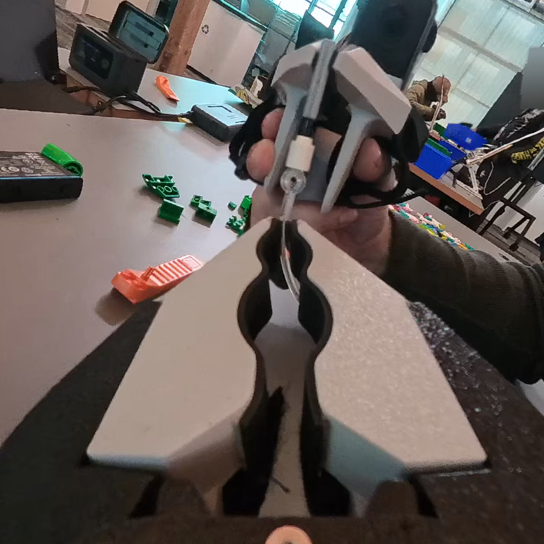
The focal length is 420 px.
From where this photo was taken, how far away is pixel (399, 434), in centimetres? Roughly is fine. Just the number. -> 7
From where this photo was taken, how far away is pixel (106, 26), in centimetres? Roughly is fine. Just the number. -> 437
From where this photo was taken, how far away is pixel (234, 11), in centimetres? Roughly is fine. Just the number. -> 432
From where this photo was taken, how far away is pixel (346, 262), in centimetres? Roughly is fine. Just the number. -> 11
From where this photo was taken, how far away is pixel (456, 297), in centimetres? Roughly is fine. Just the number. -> 33
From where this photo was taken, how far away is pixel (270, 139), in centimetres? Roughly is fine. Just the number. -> 19
